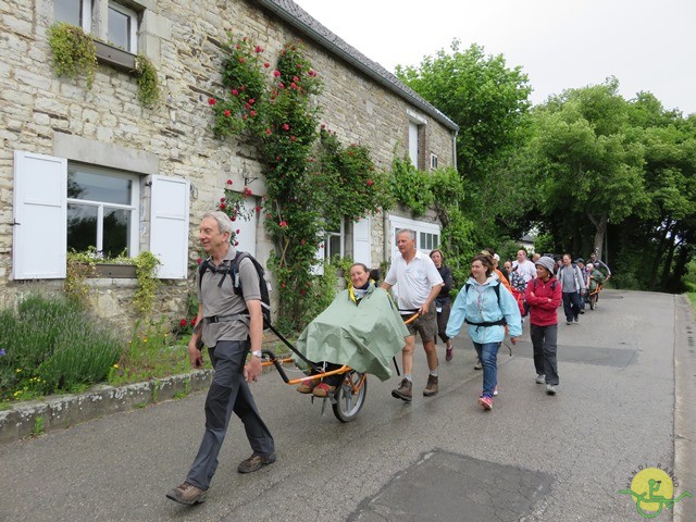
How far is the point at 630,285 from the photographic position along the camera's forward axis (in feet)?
107

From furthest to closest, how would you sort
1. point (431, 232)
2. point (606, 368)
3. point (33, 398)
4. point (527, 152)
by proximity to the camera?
point (527, 152) > point (431, 232) > point (606, 368) > point (33, 398)

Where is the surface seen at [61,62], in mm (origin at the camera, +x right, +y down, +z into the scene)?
(-3776, -2615, 6406)

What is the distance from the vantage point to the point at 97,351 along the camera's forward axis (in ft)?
17.4

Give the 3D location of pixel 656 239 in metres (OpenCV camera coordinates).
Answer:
(22.77, -1.57, 35.91)

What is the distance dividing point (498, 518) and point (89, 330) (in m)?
4.83

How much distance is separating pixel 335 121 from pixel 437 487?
9.68m

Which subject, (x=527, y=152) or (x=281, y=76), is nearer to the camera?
(x=281, y=76)

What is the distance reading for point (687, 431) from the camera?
15.9ft

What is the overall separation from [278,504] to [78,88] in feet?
20.4

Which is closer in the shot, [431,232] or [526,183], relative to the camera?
[431,232]

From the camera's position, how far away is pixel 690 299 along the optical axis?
850 inches

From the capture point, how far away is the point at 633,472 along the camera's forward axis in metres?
3.84

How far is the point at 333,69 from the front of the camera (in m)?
11.7

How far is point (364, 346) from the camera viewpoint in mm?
4391

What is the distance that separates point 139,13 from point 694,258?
149 feet

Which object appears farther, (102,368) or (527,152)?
(527,152)

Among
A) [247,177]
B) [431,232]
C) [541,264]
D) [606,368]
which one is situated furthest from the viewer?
[431,232]

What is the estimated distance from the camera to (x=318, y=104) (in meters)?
11.1

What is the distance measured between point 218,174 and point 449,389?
17.9 ft

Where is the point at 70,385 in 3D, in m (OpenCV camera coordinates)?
(-2.80, 1.25, 4.90)

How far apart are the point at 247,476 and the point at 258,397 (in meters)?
2.20

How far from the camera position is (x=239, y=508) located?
10.4 feet
